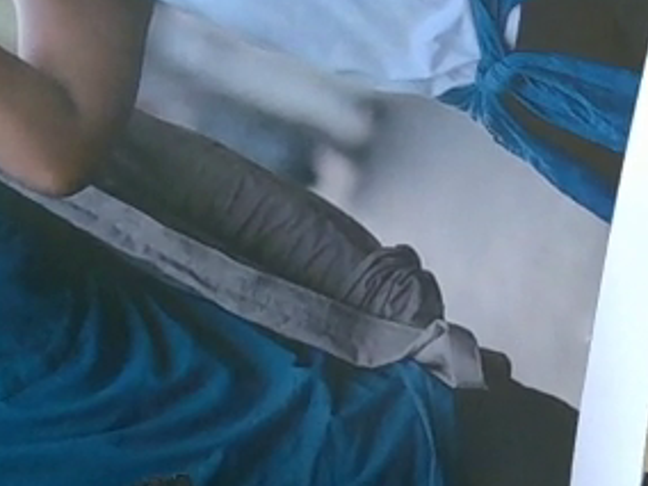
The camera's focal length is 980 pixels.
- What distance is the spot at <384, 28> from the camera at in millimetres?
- About 194 mm.
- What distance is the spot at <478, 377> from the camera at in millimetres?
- About 178 mm.
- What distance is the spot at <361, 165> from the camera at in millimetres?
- About 183 mm.
